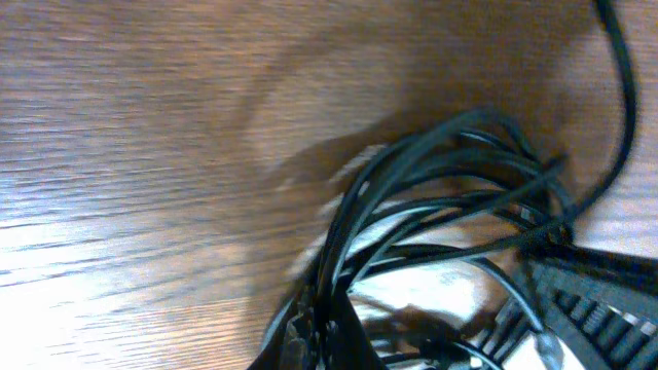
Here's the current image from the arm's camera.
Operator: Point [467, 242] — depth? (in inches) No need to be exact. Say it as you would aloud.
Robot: Five inches.
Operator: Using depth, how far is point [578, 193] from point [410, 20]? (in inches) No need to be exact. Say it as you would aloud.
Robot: Four inches.
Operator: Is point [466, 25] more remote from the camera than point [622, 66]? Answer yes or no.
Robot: No.
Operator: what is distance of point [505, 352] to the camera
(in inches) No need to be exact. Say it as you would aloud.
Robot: Six inches.
